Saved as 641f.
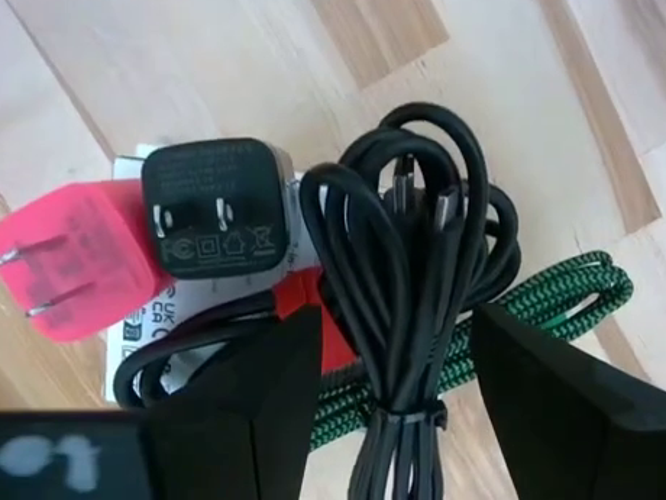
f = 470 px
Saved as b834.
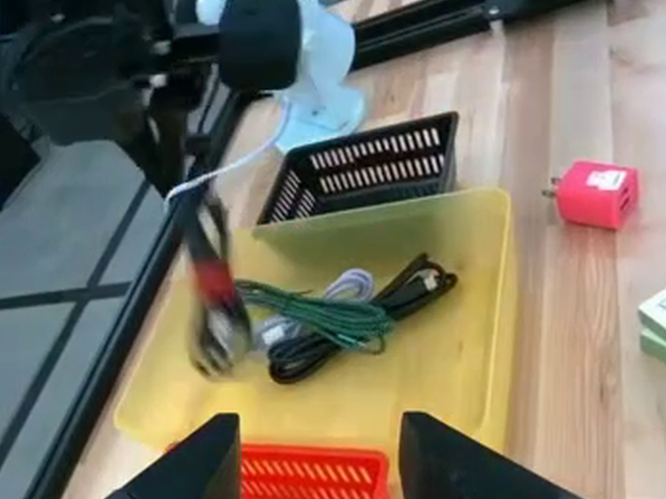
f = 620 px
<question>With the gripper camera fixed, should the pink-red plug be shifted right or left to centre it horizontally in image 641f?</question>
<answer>Right</answer>
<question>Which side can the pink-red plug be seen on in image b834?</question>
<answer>Right</answer>
